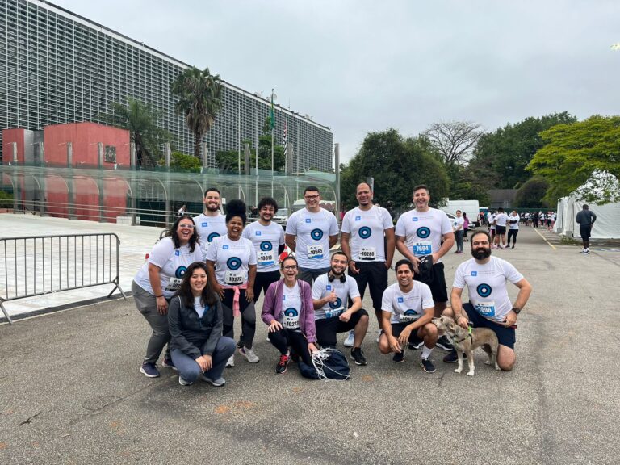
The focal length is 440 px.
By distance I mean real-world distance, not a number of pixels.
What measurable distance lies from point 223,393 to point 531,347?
350 cm

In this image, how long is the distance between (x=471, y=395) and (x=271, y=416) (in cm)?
170

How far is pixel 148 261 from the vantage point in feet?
13.7

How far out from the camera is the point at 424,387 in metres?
3.92

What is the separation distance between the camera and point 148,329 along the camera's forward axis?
573 centimetres

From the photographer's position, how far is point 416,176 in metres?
31.8

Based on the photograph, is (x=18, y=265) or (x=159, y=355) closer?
(x=159, y=355)

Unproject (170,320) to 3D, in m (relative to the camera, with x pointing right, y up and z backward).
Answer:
(-1.22, -0.77, -3.89)

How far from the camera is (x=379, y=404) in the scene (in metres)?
3.57

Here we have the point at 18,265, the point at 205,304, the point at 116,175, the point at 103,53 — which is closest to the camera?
the point at 205,304

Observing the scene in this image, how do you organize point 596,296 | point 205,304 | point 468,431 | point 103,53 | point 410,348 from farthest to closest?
point 103,53 → point 596,296 → point 410,348 → point 205,304 → point 468,431

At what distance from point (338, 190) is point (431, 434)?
50.4 ft

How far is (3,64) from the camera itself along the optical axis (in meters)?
37.3

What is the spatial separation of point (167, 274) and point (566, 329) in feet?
16.6

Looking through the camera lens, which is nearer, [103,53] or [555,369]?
[555,369]

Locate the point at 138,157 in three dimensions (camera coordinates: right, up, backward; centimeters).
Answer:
(-1609, 700, -4156)

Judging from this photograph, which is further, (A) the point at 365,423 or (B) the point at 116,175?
(B) the point at 116,175

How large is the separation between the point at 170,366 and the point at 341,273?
1.96 meters

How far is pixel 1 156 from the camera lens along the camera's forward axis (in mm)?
35625

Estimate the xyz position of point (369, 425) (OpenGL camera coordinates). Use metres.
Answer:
(0.43, -1.40, -3.21)

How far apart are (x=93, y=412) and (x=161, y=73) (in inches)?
2345

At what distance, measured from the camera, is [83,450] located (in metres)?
2.88

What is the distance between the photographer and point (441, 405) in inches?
140
